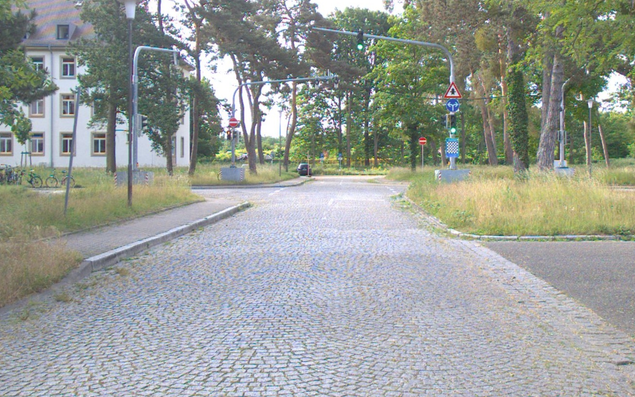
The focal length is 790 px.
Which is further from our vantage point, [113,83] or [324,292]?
[113,83]

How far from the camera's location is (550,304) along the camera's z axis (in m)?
8.87

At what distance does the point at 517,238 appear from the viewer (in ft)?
52.8

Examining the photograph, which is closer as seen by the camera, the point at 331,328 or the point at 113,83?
the point at 331,328

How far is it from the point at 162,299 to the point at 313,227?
30.5 feet

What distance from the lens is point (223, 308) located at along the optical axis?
8259 millimetres

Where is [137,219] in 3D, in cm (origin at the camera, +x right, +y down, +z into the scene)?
(-447, 50, 1990)

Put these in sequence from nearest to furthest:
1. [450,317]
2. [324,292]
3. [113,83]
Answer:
[450,317], [324,292], [113,83]

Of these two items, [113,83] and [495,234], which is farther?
[113,83]

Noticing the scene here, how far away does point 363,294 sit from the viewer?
905 centimetres

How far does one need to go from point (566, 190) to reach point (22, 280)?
1484 centimetres

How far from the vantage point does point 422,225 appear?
20204mm

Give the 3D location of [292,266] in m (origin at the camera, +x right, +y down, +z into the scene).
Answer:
(-0.36, 0.94, 11.56)

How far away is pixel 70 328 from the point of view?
7.77 m

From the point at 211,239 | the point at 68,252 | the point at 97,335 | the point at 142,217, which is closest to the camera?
the point at 97,335

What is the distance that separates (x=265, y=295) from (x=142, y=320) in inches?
62.0

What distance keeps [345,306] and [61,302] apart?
11.2ft

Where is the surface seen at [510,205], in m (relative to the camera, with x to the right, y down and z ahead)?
(5.08, 0.19, 20.48)

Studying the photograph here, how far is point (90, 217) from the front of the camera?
58.6 feet

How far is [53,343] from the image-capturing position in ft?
23.3

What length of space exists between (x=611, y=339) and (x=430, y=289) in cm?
277

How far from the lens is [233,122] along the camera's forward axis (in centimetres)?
5295

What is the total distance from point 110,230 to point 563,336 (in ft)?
38.5
